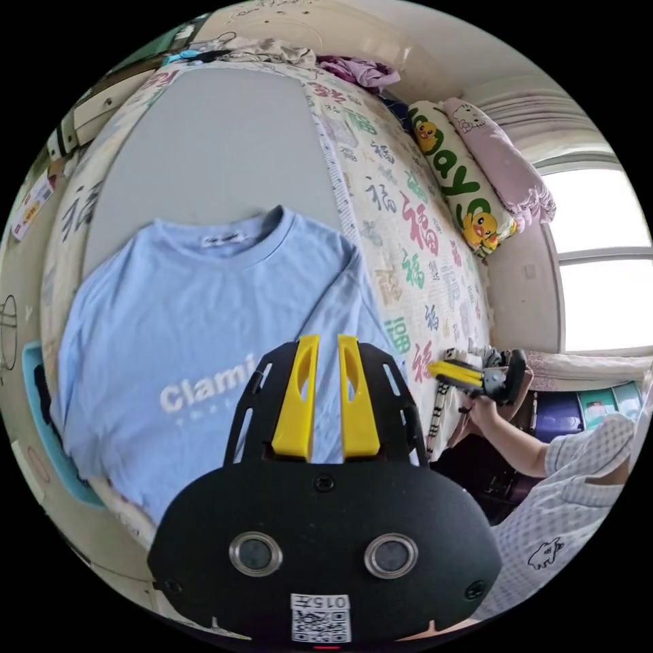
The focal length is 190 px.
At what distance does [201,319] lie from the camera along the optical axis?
9.29 inches

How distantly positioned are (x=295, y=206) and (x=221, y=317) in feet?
0.844

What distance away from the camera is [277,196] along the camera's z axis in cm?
30.6

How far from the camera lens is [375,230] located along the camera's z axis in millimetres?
455

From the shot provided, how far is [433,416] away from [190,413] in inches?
28.17

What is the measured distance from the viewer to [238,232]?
0.262m

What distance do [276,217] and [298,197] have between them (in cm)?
10.0

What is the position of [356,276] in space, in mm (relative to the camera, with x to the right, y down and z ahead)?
(55, -112, 364)

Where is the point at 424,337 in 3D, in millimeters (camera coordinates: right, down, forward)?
(298, 12, 546)

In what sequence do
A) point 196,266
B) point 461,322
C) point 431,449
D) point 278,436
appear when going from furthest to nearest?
point 461,322
point 431,449
point 196,266
point 278,436

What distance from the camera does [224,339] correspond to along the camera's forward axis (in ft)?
0.829

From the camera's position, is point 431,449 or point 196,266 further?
point 431,449

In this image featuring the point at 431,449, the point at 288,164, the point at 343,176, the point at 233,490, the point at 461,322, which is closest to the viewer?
the point at 233,490

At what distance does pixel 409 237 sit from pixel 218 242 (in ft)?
1.797

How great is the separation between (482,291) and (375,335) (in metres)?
1.219

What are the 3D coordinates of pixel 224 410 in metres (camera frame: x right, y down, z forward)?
(-0.154, 0.115, 0.245)

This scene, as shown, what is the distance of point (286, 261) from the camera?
30.4cm

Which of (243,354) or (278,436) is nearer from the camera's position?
(278,436)

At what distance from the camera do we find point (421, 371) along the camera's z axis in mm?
533

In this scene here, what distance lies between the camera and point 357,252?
372mm

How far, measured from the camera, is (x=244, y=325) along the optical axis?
0.269 meters

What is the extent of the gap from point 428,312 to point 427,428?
1.337 feet

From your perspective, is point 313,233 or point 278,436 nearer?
point 278,436
